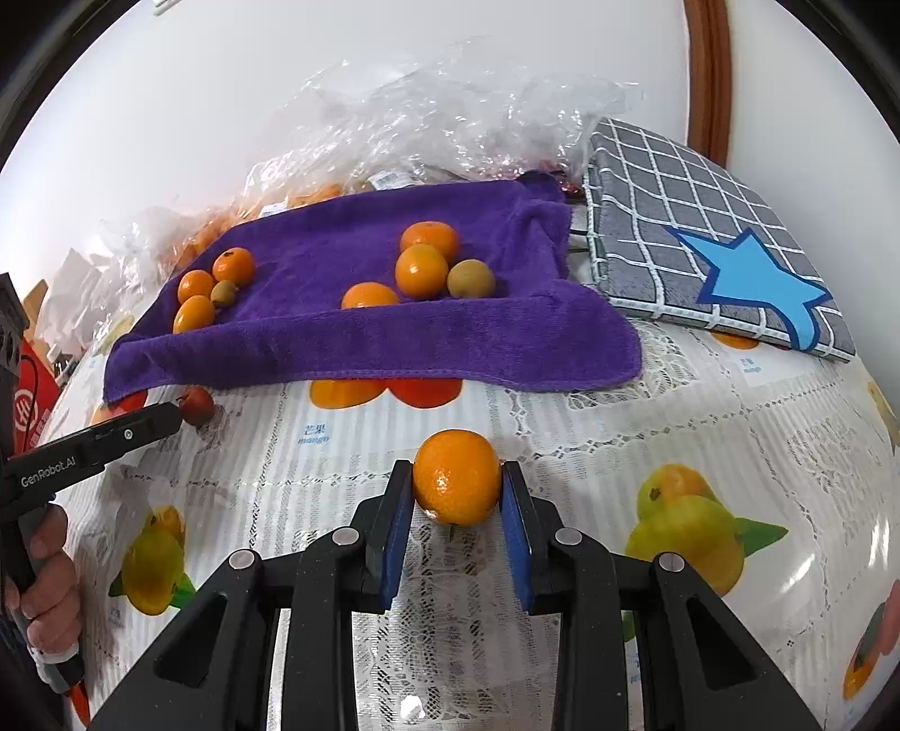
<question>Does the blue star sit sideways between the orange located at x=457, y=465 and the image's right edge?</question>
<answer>Yes.</answer>
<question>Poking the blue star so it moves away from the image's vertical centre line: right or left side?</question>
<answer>Left.</answer>
